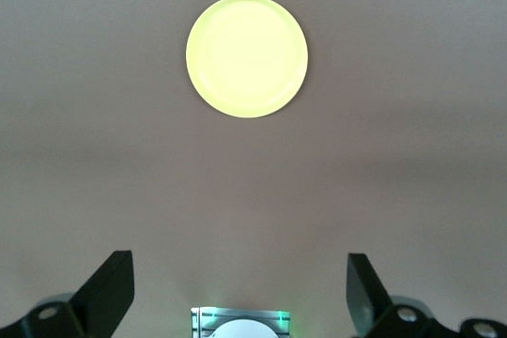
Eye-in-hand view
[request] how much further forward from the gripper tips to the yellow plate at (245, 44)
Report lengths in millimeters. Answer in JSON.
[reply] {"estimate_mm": 416}
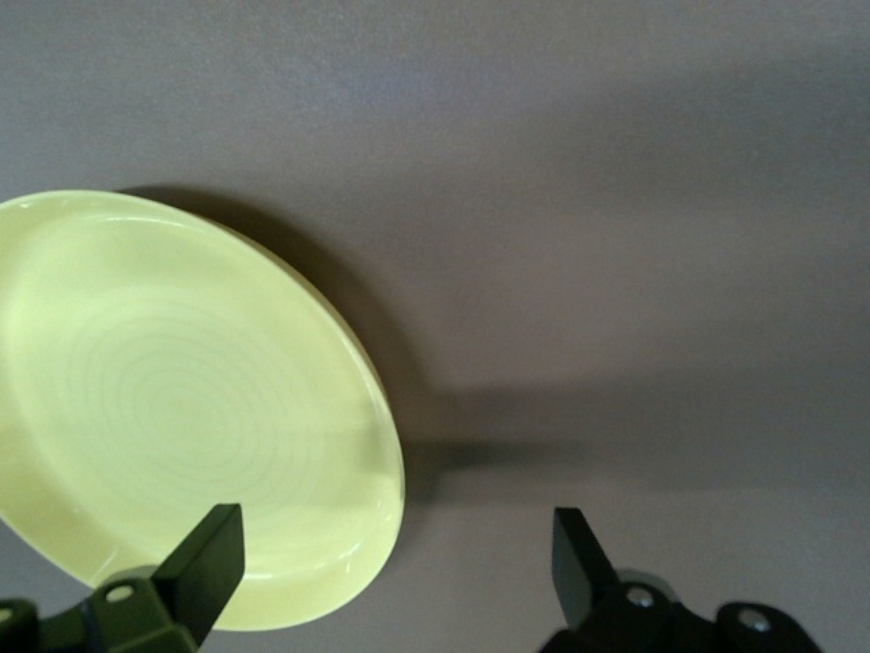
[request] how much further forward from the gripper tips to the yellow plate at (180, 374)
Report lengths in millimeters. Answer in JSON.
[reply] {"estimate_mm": 35}
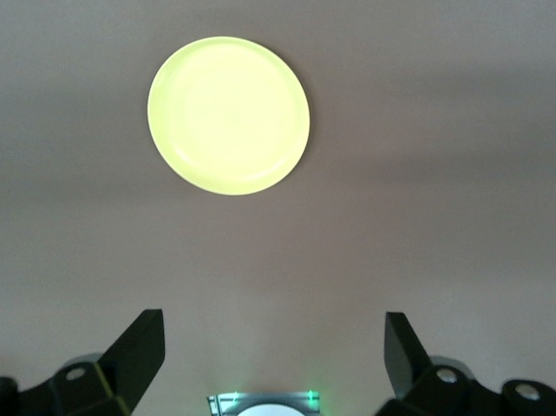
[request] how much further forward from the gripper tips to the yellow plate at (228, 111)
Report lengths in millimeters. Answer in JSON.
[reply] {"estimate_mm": 294}
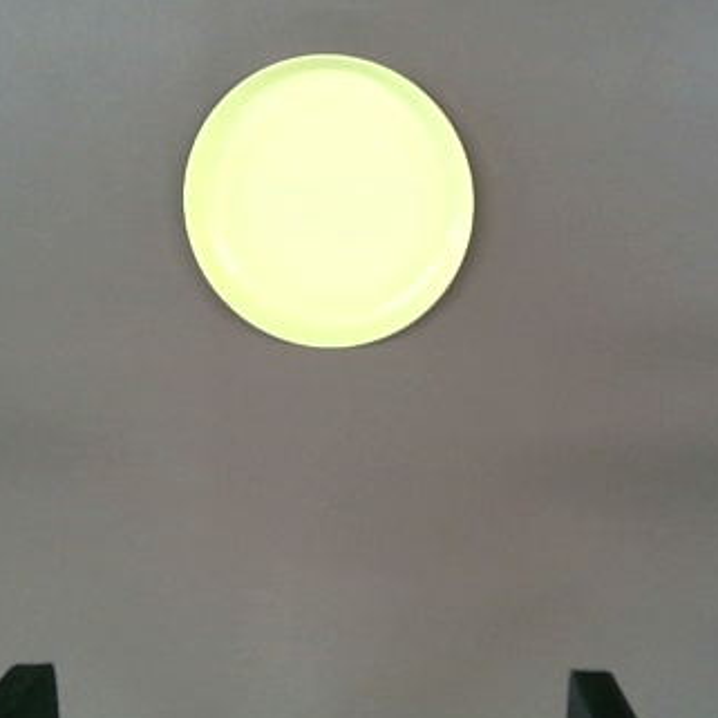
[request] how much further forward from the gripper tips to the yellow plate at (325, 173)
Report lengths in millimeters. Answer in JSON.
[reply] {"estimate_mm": 417}
